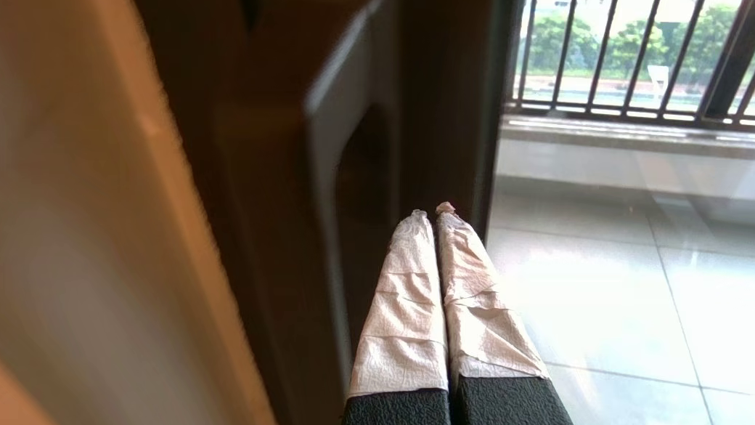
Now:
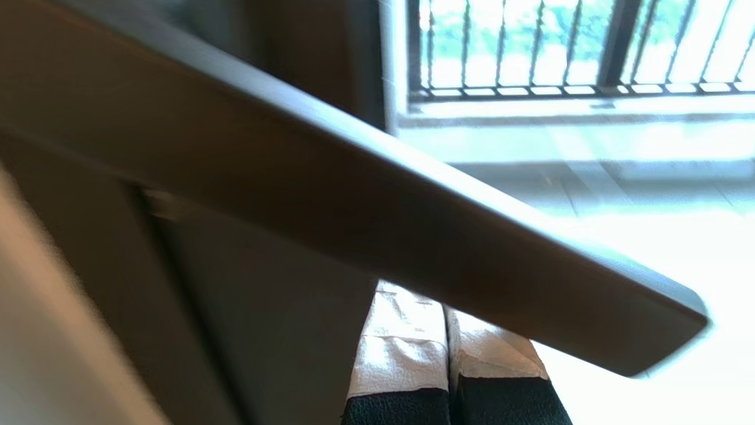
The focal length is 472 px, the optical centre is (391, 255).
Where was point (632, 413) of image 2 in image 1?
out of view
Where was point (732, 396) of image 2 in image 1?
out of view
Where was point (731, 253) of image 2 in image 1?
out of view
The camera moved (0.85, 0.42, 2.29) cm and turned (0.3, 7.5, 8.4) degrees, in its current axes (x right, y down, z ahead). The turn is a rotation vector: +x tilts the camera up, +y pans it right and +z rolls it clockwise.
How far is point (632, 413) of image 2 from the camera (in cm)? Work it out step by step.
In image 1: out of view, so can't triangulate
Depth ≈ 119.5 cm
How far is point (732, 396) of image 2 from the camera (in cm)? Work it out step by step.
In image 1: out of view, so can't triangulate
Depth ≈ 121.7 cm
